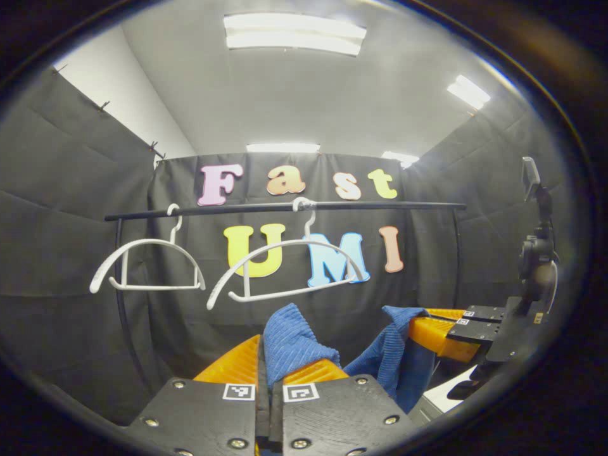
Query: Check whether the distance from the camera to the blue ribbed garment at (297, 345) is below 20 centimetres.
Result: yep
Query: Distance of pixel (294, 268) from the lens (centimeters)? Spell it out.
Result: ninety-four centimetres
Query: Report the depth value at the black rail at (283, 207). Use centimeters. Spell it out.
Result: thirty-nine centimetres
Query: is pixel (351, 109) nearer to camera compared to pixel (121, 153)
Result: nope
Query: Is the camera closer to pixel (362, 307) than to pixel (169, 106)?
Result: yep
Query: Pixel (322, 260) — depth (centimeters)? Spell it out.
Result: ninety-six centimetres
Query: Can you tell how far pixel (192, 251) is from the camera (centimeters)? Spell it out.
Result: ninety-six centimetres
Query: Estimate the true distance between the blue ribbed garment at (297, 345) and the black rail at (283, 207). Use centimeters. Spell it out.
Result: thirty-one centimetres
